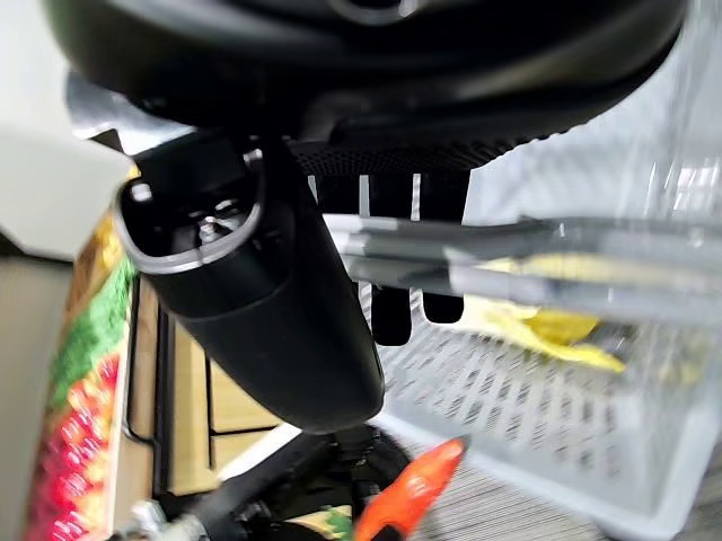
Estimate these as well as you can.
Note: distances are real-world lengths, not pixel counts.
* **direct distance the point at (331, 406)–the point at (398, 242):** 0.056m
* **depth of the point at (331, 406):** 0.075m
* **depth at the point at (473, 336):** 0.363m
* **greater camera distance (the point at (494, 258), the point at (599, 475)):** the point at (599, 475)
